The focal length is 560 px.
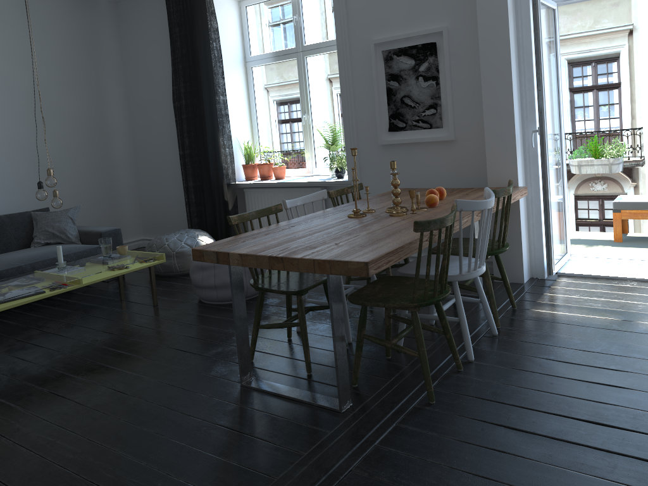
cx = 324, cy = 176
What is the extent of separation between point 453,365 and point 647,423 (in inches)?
35.1

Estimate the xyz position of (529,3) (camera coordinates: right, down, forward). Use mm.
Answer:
(1468, -1234, 3971)

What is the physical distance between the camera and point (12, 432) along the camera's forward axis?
2530mm

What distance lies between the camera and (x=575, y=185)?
38.5 feet

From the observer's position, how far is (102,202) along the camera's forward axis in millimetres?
6476

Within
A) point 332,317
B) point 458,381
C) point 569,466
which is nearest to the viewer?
point 569,466

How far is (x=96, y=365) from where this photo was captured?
3.23 meters

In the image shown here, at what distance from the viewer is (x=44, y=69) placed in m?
5.96

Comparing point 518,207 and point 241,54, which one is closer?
point 518,207

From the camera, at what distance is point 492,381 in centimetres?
262

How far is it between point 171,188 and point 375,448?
4862 mm

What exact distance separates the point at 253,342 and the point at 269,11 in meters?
3.96

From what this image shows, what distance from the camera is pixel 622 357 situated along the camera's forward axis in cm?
274

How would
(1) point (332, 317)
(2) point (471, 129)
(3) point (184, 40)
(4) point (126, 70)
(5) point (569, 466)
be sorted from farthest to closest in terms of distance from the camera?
(4) point (126, 70) > (3) point (184, 40) > (2) point (471, 129) > (1) point (332, 317) > (5) point (569, 466)

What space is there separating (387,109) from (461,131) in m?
0.68

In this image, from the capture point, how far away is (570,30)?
11462 millimetres

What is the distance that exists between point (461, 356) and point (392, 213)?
855 mm

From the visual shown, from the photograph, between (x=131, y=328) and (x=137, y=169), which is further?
(x=137, y=169)

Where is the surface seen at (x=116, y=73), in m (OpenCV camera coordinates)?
(-2.49, -1.23, 6.67)

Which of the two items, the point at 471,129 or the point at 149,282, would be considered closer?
the point at 471,129

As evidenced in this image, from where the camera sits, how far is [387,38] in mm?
4633

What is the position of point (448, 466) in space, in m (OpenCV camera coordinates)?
(0.45, 1.04, 2.00)

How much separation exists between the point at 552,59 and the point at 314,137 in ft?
33.4
